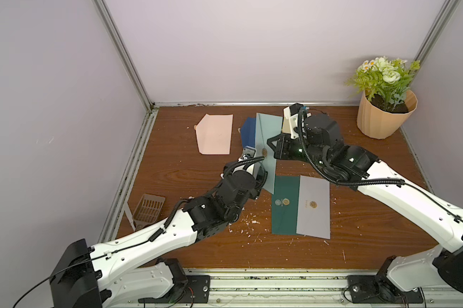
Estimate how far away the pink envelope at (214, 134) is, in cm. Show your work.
Physical size ≈ 15.4 cm
Edge pixels: (196, 134), (232, 134)
Size in pixels = 232 - 196 = 36 px
Focal length ≈ 260 px
Distance = focal length * physical size / size in pixels = 260 * 15.4 / 36 = 111.2 cm
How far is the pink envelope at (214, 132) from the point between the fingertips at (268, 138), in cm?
45.8
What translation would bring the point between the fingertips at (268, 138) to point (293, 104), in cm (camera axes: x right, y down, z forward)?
5.9, -9.1, -6.4
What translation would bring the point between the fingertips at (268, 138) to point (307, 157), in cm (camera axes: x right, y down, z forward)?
7.3, 3.2, -18.2
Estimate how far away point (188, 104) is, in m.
1.278
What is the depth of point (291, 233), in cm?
85.4
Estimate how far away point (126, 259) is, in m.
0.441
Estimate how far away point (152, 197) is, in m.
0.927
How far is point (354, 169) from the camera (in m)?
0.507
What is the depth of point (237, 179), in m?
0.566
